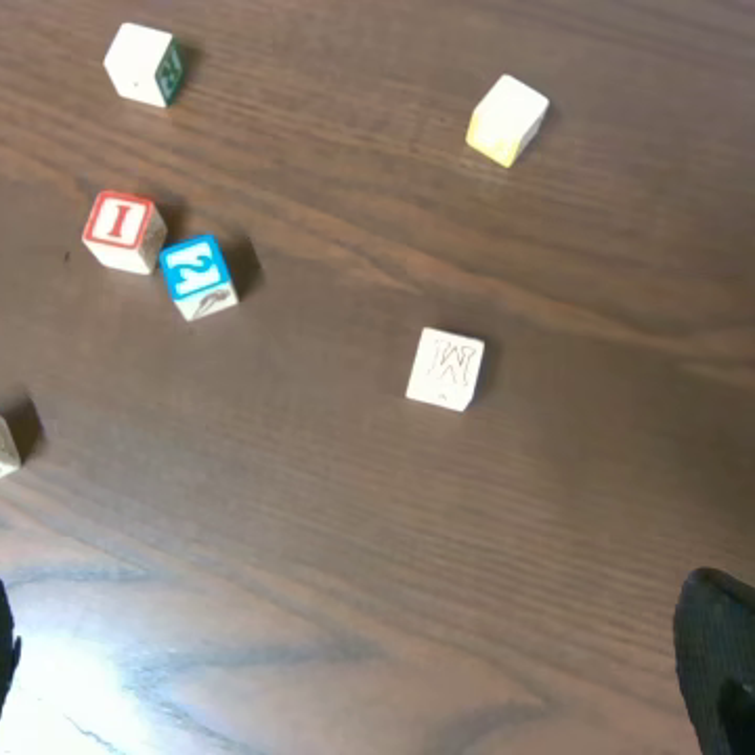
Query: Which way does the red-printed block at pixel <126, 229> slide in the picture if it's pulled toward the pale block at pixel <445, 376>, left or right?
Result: right
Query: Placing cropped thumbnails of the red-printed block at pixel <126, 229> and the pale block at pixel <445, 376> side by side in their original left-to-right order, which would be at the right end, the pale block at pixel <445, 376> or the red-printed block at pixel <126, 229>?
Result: the pale block
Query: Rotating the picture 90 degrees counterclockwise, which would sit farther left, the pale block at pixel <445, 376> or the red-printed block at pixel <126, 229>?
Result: the red-printed block
